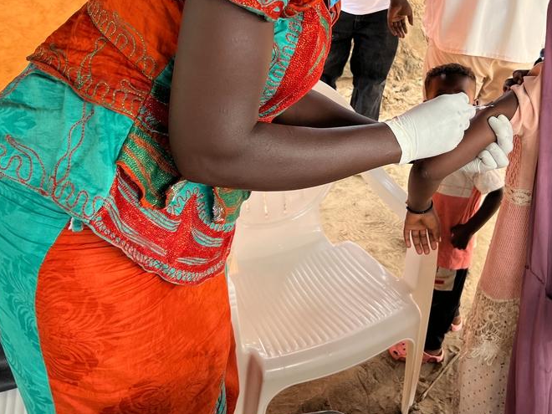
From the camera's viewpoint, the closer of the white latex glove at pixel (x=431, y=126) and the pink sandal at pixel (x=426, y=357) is the white latex glove.
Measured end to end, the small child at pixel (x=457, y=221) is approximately 0.91 metres.
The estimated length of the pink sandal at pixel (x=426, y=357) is 0.19 metres.
